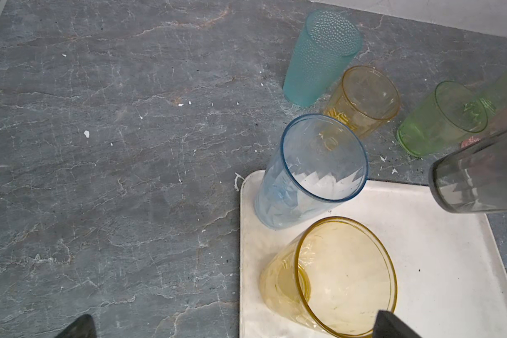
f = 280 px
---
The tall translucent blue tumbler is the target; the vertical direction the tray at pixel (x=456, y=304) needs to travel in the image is up.
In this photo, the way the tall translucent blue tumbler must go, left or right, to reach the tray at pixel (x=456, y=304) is right.
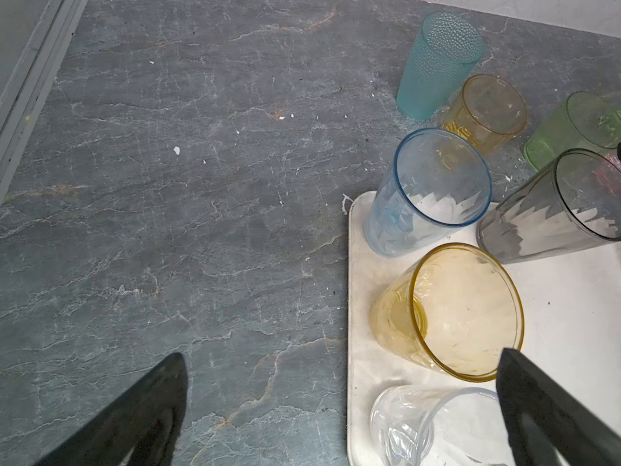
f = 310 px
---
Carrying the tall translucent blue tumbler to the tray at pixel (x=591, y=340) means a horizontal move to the right in the frame.
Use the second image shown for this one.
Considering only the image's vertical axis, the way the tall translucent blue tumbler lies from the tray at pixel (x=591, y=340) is up.
